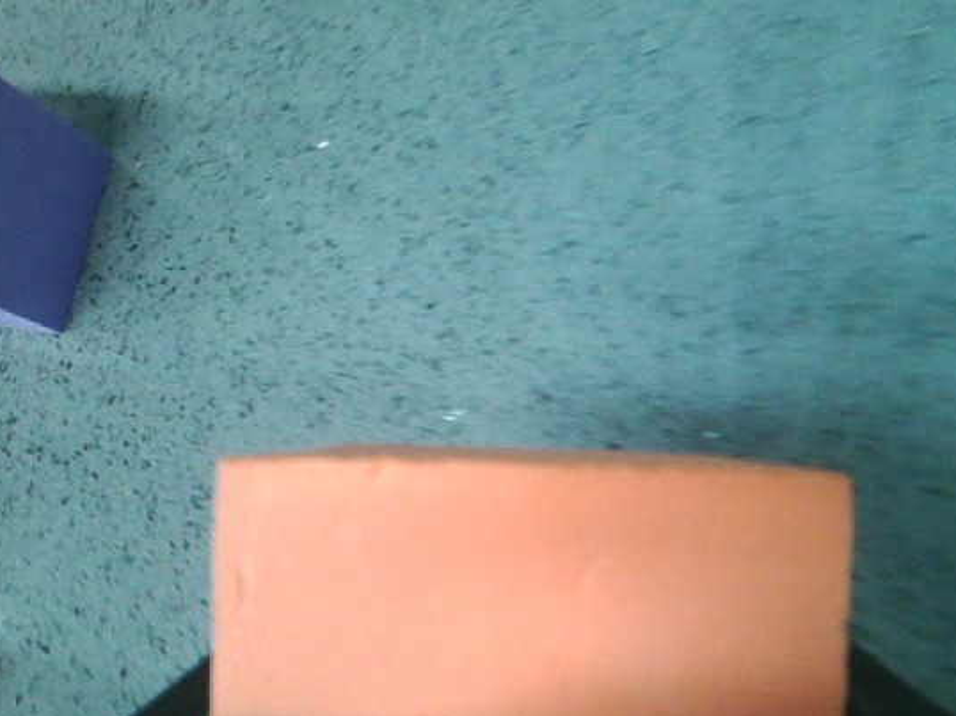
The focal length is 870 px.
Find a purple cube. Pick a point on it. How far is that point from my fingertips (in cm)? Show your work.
Where the fingertips would meet: at (544, 645), depth: about 11.7 cm
Purple cube: at (32, 176), depth: about 25.3 cm
Forward = object depth - fingertip depth = 25.3 - 11.7 = 13.6 cm
Right of the fingertips: about -14.3 cm
Down from the fingertips: about -9.7 cm
Distance = sqrt(forward^2 + right^2 + down^2) = sqrt(13.6^2 + (-14.3)^2 + (-9.7)^2) = 22.0 cm
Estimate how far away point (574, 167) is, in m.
0.24
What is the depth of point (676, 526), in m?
0.08
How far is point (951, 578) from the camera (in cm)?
20.0
